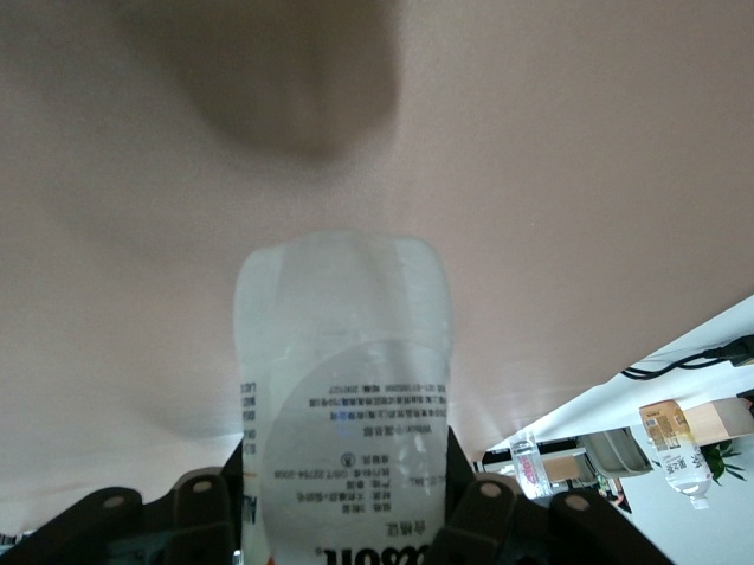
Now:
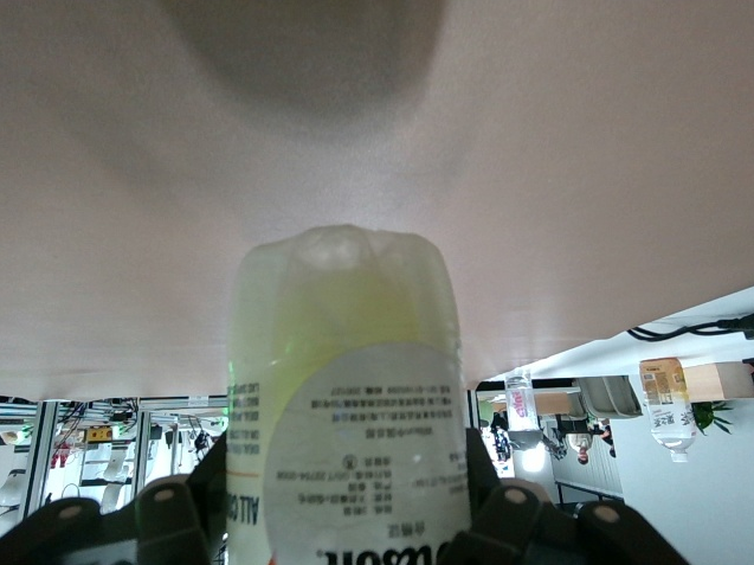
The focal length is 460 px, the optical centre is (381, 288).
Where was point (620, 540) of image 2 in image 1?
on the gripper
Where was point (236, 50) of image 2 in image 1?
[266, 133]
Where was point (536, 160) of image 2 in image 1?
[517, 205]
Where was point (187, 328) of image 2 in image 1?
[191, 419]
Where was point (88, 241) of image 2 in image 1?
[108, 327]
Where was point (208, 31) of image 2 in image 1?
[245, 120]
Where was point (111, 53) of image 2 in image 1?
[163, 146]
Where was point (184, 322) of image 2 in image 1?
[188, 412]
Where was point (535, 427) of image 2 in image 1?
[548, 492]
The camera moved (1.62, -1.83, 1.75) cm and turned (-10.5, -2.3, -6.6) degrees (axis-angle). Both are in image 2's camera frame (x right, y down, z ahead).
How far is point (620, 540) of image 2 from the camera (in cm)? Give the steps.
Same point in image 1: it moves with the camera, so can't triangulate
Estimated depth ≈ 9.4 cm
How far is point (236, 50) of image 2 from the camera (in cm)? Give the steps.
Same point in image 1: (266, 133)
Lens distortion: small
Corrected for the turn = (266, 133) rotated by (10.5, 2.3, 6.6) degrees = (301, 21)
Shift in x = 301 - 236 = 65 px
Pixels from centre = 301 - 381 = -80 px
Depth = (focal length * move right - pixels from centre * move ahead) / shift = (460 * 1.62 - (-80) * 1.75) / 65 = (745.2 - (-140)) / 65 = 885.2 / 65 = 13.6 cm
